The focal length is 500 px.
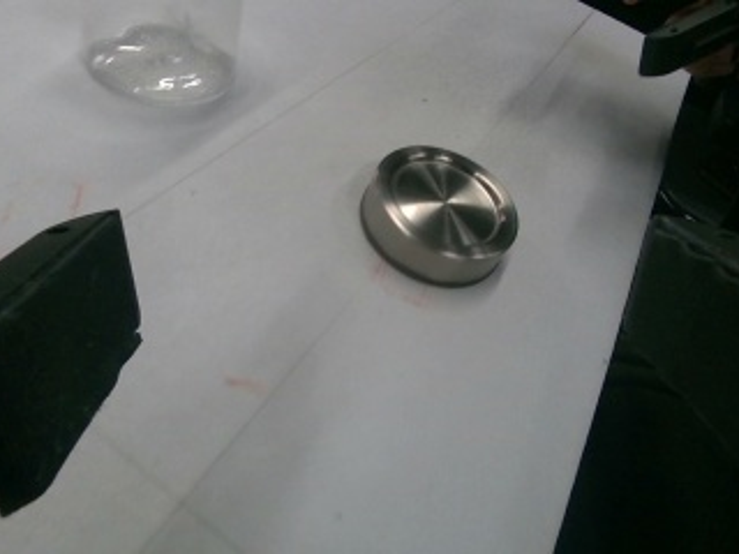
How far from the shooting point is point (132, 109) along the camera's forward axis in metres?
0.24

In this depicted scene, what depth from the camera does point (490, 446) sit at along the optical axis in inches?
7.42

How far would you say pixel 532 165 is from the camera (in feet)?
1.02

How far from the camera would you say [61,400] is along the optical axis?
6.7 cm

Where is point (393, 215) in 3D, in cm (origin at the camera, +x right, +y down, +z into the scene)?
(1.0, -2.6, 21.8)

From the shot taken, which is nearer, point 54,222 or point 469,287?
point 54,222

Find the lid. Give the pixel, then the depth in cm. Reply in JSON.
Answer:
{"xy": [439, 213], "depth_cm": 22.9}

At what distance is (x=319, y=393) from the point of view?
0.18 metres

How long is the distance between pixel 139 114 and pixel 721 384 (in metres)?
0.25

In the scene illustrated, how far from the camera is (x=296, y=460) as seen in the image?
16.3 cm

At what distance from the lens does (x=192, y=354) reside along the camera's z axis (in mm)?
174

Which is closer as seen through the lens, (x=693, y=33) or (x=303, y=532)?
(x=303, y=532)

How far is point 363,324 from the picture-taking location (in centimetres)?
20.3

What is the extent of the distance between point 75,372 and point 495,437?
158mm

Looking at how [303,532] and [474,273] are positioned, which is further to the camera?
[474,273]

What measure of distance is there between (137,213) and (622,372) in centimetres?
22.9

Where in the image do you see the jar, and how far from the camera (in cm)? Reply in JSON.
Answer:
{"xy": [162, 58], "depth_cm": 26.5}

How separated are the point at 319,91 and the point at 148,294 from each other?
0.17 m

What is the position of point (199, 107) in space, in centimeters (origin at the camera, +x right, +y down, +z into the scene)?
(-8.7, -8.6, 25.1)
